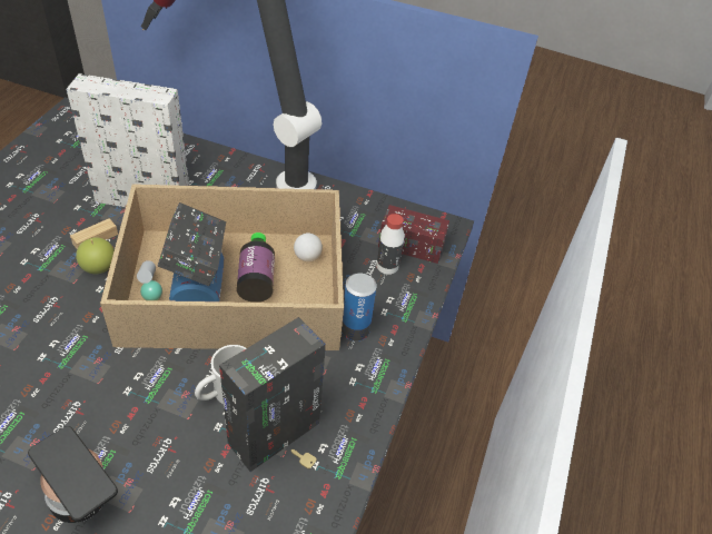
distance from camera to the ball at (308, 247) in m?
1.36 m
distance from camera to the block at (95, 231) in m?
1.38 m
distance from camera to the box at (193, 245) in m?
1.20 m
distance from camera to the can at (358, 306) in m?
1.20 m
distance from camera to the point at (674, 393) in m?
2.12 m
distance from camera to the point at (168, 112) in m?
1.27 m
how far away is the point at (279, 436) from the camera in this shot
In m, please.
1.09 m
